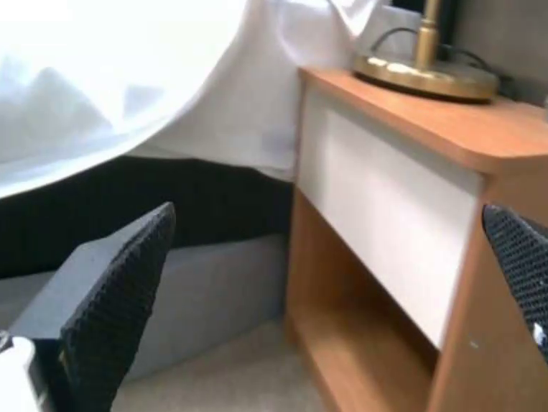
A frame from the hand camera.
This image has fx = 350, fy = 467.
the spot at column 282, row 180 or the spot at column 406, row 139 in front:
spot at column 406, row 139
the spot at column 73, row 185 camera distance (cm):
51.9
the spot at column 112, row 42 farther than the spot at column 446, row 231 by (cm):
10.8
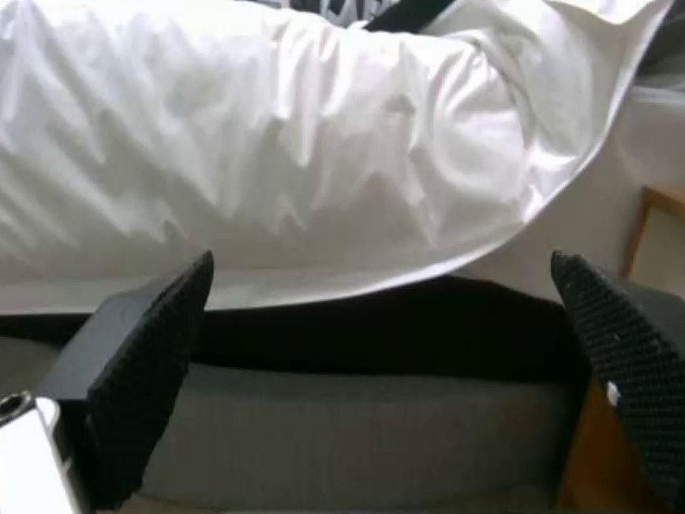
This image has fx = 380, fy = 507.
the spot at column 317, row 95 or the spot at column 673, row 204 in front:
spot at column 317, row 95
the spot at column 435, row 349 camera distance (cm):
51.5
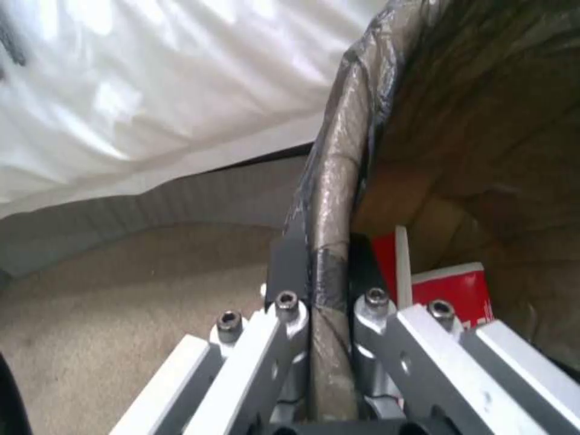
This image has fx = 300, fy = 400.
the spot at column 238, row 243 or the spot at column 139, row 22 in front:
spot at column 139, row 22
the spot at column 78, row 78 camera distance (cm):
34.1
